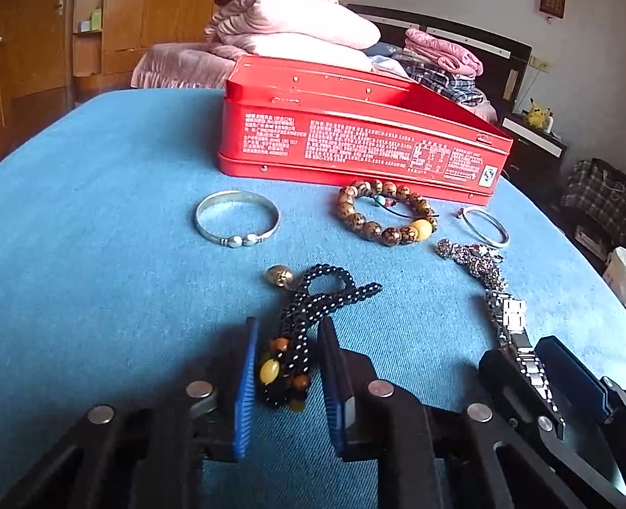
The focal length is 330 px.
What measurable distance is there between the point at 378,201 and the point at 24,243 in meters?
0.228

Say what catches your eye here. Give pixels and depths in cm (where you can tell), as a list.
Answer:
- black bead necklace [315,300]
- blue tablecloth [74,252]: 13.8 cm
- thin silver bangle [499,238]
- silver chain [474,255]
- open red tin [363,135]: 22.0 cm
- wooden bead bracelet [373,229]

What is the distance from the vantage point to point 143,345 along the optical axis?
0.363ft

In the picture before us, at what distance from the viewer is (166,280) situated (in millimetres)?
139

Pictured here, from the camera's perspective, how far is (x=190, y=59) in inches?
49.34

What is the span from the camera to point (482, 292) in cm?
17.4

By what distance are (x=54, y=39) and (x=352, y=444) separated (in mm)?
3990

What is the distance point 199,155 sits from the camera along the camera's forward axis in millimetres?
247

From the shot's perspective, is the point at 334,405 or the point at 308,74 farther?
the point at 308,74

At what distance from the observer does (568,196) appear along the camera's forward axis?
1.649 m

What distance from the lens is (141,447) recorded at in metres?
0.060

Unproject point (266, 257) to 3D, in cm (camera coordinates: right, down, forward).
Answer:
(-2.3, 0.2, 16.5)

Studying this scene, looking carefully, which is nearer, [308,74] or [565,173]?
[308,74]

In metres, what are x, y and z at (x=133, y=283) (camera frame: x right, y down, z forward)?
(-0.081, 0.014, 0.133)

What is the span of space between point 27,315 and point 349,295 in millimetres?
147

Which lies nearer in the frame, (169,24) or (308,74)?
(308,74)

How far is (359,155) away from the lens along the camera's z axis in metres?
0.229

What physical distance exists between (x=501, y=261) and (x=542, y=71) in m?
2.536
